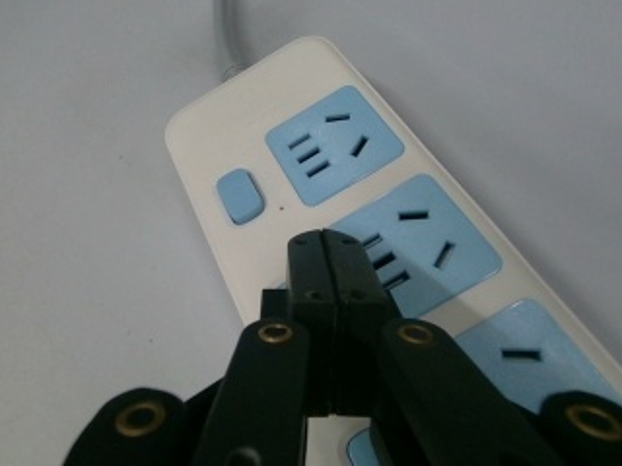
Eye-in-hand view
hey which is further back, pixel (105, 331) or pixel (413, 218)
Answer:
pixel (105, 331)
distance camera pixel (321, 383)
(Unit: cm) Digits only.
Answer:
7.6
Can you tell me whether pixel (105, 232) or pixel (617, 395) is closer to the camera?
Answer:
pixel (617, 395)
